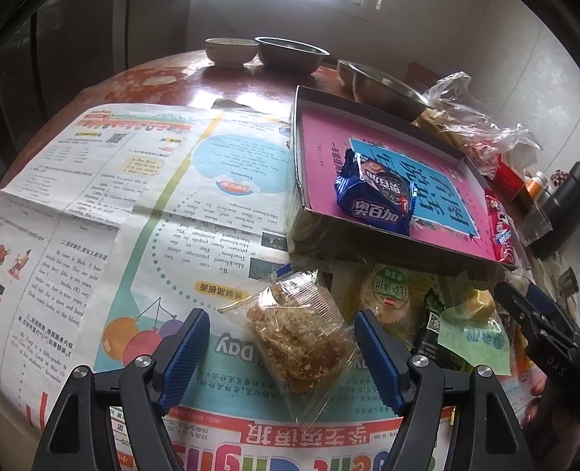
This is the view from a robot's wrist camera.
Q: distance between the crumbly cake at (x=301, y=333) and the surface at (x=203, y=231)? Tell me briefly. I get 9.0 cm.
From this vantage point, how far off is the crumbly cake at (x=301, y=333)? Tell me briefly. It's 10.0 cm away.
does the surface at (x=204, y=324) sit further than 6 cm away from the lens yes
camera distance: the surface at (x=203, y=231) less than the surface at (x=383, y=325)? no
Please compute the straight-line distance between the glossy reddish desk at (x=165, y=80) and the surface at (x=284, y=187). Tell me briefly. Roughly 32.3 cm.
Let me know the depth of the glossy reddish desk at (x=165, y=80). Tell me briefly. Approximately 30.3 cm.
